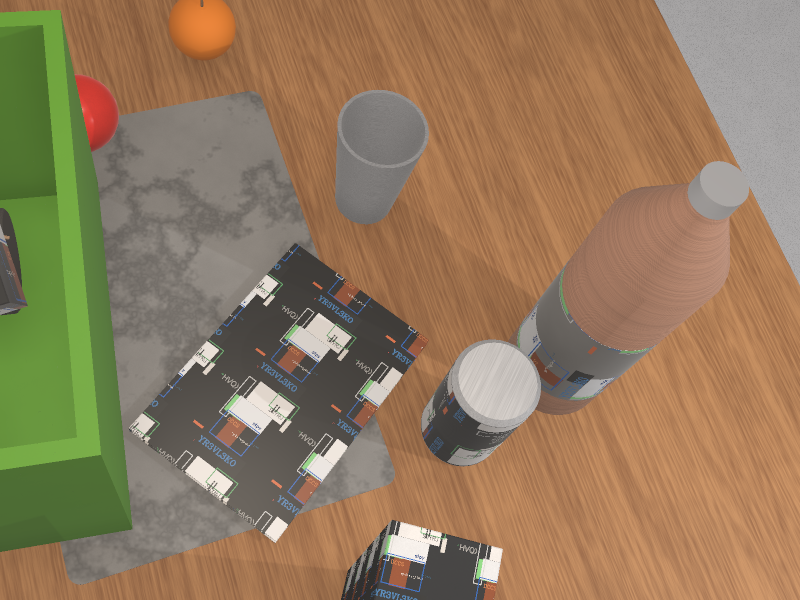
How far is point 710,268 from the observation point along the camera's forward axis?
588 millimetres

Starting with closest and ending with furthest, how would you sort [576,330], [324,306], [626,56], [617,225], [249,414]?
[617,225], [576,330], [249,414], [324,306], [626,56]

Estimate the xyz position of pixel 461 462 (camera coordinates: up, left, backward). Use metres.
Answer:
(-0.130, -0.049, -0.763)

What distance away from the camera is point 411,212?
0.866m

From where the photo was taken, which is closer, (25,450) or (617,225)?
(25,450)

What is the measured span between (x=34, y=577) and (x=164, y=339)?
0.203 meters

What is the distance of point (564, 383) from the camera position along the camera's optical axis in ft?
2.446

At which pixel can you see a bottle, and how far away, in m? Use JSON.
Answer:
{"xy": [631, 284], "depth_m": 0.600}

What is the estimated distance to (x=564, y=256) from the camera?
0.875 metres

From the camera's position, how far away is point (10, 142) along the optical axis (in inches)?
28.60

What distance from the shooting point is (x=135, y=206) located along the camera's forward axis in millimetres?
820

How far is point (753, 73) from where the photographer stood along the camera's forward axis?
6.677 feet

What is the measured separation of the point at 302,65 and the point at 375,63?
71 mm

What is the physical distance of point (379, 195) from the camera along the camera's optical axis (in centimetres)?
79.5

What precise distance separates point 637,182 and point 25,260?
55.9 centimetres

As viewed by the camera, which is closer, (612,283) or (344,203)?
(612,283)

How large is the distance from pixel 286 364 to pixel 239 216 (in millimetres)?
145

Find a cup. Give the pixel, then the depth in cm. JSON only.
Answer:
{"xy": [377, 140], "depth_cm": 82.5}

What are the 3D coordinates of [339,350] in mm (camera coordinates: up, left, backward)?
(-42, 50, -789)
